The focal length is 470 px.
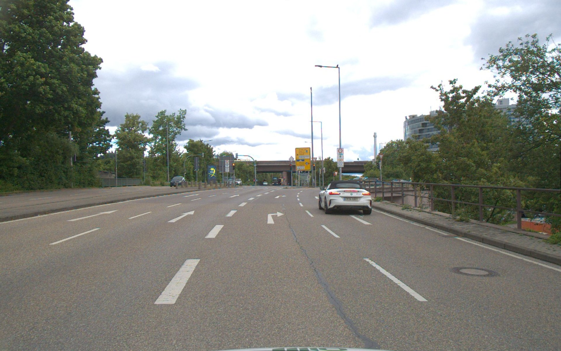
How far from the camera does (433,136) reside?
24.5 meters

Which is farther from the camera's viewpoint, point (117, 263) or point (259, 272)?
point (117, 263)

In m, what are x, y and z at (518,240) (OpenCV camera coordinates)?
(5.10, 1.42, 10.33)

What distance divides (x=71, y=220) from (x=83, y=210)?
4810 mm

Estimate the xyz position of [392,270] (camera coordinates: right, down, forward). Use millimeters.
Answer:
(1761, 1518, 7723)

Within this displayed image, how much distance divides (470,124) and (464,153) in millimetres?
1670

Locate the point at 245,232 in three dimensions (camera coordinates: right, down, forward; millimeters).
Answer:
(-1043, 1523, 12513)

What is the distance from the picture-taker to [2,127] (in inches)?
1384

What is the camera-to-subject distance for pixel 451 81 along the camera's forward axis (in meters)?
22.1

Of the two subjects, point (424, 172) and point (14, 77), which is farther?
point (14, 77)

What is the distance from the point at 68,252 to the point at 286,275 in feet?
15.4

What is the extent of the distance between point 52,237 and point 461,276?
361 inches

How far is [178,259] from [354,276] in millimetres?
3236

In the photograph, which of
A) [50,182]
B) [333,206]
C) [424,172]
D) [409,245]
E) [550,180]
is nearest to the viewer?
[409,245]

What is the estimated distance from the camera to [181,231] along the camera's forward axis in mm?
12697

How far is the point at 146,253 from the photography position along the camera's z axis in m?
9.15

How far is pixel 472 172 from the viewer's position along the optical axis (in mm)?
21339

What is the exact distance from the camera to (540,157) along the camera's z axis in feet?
39.3

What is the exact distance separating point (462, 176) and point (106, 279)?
21135mm

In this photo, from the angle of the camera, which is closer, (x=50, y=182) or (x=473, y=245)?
(x=473, y=245)

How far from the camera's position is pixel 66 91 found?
32.3 meters

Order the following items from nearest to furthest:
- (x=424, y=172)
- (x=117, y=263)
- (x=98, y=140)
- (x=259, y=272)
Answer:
(x=259, y=272), (x=117, y=263), (x=424, y=172), (x=98, y=140)

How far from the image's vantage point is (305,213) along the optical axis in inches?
763
